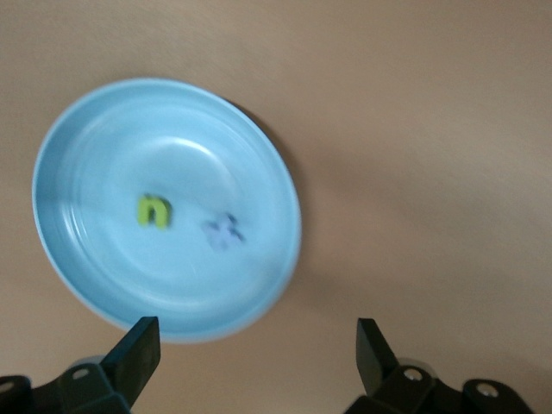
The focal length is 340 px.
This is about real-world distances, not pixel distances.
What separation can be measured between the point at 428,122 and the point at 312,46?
97 mm

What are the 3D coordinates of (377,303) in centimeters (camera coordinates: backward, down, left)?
(-28.0, 7.8, -8.3)

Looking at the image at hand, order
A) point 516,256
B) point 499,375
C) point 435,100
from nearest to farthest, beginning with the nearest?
point 435,100
point 516,256
point 499,375

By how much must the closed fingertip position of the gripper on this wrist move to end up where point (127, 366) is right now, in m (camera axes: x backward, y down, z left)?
(0.045, -0.006, 0.044)

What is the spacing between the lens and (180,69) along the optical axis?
236mm

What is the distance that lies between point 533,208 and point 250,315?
22.9 centimetres

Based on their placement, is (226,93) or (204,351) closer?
(226,93)

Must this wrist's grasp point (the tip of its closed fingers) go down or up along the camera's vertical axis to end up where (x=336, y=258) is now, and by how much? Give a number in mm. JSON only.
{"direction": "up", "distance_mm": 24}

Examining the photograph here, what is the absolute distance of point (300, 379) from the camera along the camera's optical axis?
308 mm

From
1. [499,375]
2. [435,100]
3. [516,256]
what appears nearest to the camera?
[435,100]

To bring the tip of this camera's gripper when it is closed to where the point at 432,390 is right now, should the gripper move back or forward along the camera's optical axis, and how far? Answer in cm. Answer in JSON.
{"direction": "back", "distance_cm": 6.6}

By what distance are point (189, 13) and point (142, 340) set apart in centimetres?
20.8

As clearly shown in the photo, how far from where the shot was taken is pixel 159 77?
239 mm

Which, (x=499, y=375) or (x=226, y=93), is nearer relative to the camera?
(x=226, y=93)

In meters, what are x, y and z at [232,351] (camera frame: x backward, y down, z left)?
(-0.304, 0.129, 0.042)

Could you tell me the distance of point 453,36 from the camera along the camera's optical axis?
0.718 feet

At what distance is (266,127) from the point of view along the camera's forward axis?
0.244m

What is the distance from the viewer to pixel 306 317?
288 mm

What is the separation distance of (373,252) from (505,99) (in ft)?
0.464

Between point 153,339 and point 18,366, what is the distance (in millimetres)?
290

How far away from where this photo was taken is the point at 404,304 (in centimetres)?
27.9

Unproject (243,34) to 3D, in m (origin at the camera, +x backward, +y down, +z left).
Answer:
(-0.227, -0.120, 0.024)

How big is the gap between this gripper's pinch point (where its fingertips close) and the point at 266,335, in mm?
141

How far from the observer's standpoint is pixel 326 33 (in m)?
0.223

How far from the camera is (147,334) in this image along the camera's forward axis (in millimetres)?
137

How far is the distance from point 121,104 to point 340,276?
0.688 feet

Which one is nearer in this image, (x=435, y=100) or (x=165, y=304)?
(x=435, y=100)
